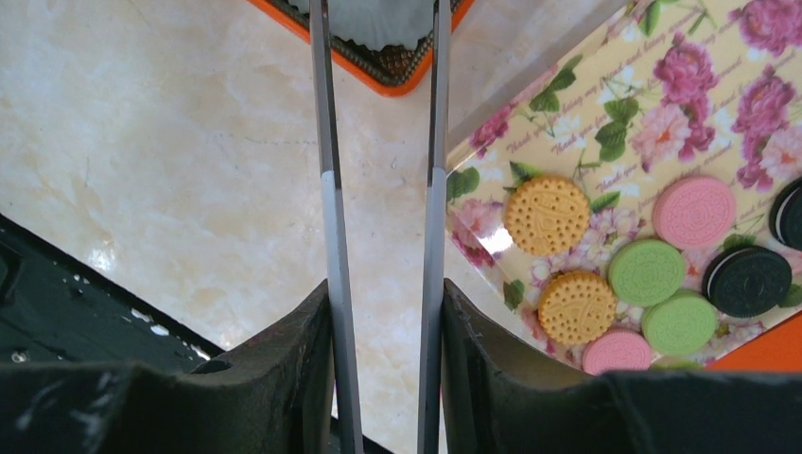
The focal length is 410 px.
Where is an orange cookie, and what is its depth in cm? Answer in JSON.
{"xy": [577, 303], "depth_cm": 25.5}
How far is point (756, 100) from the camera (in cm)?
22.7
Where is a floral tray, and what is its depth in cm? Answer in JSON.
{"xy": [667, 104], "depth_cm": 22.9}
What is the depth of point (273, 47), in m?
0.232
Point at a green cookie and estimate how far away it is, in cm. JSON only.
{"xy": [647, 265], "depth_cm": 24.9}
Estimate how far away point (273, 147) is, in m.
0.248
